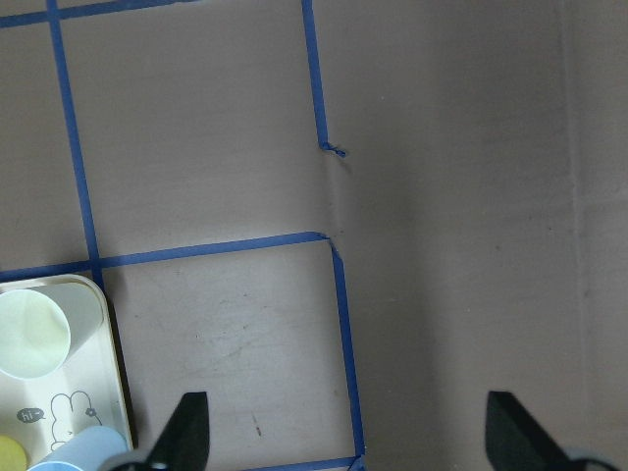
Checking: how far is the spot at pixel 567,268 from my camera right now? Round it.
Around 18 inches

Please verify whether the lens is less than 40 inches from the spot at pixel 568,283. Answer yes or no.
Yes

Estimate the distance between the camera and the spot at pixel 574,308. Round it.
Around 18 inches

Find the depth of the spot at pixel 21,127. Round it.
Around 17 inches

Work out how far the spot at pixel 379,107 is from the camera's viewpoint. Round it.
Around 17 inches

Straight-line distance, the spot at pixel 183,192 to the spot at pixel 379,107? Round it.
Around 8 inches

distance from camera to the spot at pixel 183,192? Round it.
Around 18 inches

